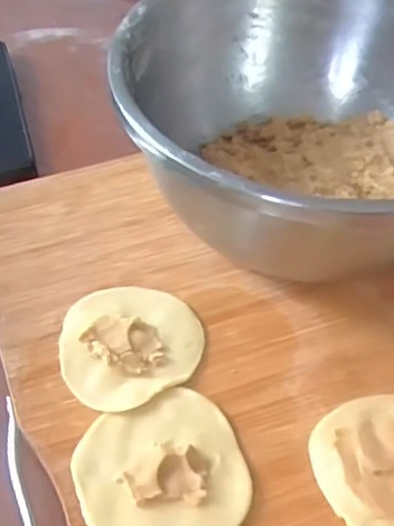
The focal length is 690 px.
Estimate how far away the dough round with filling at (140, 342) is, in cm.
36.9
